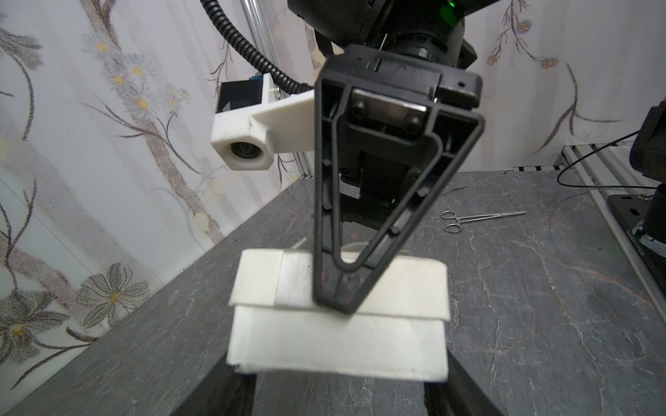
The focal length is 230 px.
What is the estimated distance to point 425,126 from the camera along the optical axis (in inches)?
3.32

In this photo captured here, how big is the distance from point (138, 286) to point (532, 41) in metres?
0.915

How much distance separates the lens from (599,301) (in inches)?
9.47

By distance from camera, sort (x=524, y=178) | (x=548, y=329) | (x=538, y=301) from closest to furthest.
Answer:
(x=548, y=329), (x=538, y=301), (x=524, y=178)

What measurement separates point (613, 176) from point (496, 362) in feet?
1.293

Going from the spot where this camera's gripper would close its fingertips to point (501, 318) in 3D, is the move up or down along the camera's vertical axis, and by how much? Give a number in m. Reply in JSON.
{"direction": "down", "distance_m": 0.065}

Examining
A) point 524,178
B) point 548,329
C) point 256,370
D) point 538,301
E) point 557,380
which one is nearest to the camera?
point 256,370

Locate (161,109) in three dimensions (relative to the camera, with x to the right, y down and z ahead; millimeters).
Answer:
(-385, -196, 506)

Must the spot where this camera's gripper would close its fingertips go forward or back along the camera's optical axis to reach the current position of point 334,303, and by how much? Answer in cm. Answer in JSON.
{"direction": "back", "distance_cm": 2.3}

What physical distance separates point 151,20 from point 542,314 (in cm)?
80.1

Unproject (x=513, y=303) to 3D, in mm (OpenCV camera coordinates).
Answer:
(197, 104, 262)

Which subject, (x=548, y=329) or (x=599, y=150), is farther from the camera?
(x=599, y=150)

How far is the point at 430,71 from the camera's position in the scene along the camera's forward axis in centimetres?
9.0

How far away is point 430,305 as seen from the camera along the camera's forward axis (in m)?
0.073

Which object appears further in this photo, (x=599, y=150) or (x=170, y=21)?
(x=170, y=21)

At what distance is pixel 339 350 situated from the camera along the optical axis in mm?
70

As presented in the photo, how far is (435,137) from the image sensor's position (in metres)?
0.081

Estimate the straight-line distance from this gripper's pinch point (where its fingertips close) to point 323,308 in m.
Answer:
0.029

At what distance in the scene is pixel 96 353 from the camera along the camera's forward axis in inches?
14.32

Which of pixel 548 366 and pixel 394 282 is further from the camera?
pixel 548 366

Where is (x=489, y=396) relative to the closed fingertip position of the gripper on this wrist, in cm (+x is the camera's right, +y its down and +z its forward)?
(13.2, 10.6, 10.8)

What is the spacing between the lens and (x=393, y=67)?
0.294ft

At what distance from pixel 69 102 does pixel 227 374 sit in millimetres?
567

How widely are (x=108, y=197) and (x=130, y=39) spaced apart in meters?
0.295

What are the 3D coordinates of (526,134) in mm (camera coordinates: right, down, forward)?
(439, -155, 543)

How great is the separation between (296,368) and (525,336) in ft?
0.886

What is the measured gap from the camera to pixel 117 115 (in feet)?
1.455
